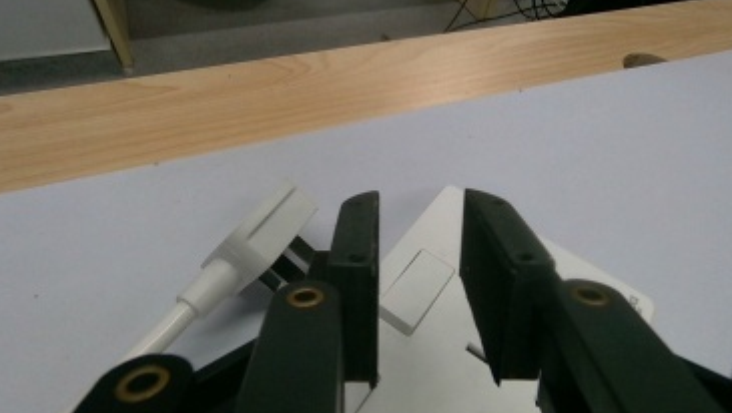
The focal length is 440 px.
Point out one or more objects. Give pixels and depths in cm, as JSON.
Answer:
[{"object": "white plug", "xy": [257, 237], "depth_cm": 13.8}, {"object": "white rectangular plastic power strip", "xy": [434, 293], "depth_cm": 14.1}]

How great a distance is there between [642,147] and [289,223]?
202 millimetres

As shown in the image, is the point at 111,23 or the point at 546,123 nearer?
the point at 546,123

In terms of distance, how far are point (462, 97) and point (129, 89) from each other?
208mm

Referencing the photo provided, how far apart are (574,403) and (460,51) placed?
0.298m

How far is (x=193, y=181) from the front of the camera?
0.643 feet

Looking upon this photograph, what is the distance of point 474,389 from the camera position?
0.124 metres

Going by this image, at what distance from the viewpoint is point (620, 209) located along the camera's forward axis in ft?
0.673

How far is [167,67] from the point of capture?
4.285 feet

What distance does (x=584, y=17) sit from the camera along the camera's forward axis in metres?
0.370

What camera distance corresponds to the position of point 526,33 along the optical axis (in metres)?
0.344

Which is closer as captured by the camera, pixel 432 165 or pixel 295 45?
pixel 432 165

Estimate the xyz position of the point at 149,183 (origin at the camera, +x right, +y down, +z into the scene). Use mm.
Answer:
(-95, -10, 193)

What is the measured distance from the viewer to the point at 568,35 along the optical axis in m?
0.348

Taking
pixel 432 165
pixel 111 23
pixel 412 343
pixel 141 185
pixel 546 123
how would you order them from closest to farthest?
pixel 412 343, pixel 141 185, pixel 432 165, pixel 546 123, pixel 111 23

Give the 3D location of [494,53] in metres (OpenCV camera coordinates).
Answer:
(0.097, -0.116, 0.323)

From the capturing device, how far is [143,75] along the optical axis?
127.1 centimetres
